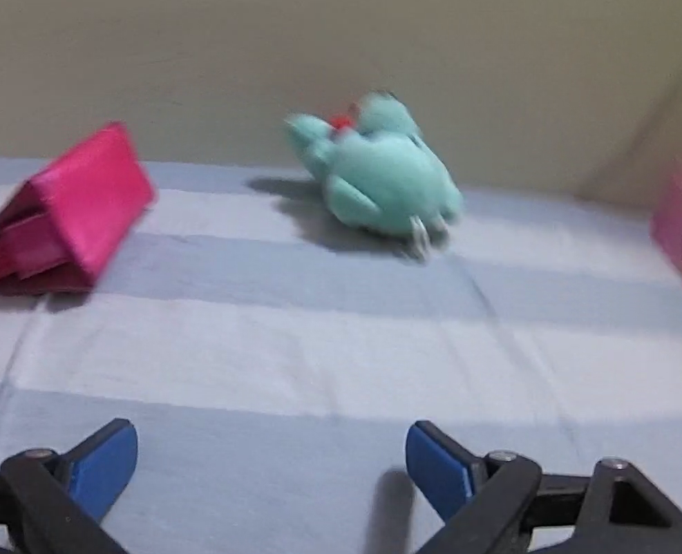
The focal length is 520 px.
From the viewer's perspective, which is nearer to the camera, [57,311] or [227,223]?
[57,311]

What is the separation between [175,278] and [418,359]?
0.114 meters

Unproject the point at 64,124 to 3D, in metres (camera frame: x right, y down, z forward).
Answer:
(-0.196, -0.115, 0.329)

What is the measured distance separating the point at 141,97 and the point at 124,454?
11.02 inches

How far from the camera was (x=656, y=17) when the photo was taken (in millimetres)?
344

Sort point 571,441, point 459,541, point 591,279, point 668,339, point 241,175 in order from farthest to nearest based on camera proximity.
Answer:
point 241,175 → point 591,279 → point 668,339 → point 571,441 → point 459,541

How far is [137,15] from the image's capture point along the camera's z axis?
299 mm

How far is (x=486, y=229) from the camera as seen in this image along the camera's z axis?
33.4cm

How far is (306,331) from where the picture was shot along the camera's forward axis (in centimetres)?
21.4

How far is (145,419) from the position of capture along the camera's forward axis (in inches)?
6.29

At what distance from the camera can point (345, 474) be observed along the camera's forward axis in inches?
6.15

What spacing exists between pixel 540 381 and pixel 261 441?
0.396ft

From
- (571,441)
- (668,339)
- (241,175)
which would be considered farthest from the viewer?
(241,175)

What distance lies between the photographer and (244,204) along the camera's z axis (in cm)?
30.9

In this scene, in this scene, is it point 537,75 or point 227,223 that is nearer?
point 227,223

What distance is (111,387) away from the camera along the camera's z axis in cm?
16.9

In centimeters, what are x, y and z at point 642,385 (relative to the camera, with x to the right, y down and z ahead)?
(14.7, 4.8, 21.7)

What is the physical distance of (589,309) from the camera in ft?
0.880

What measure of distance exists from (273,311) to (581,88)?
0.322 metres

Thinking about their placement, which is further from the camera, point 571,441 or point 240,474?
point 571,441

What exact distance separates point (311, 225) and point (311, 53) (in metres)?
0.130

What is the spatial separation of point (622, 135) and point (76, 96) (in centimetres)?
44.1

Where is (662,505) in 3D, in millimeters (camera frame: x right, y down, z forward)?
(59, 39, 74)
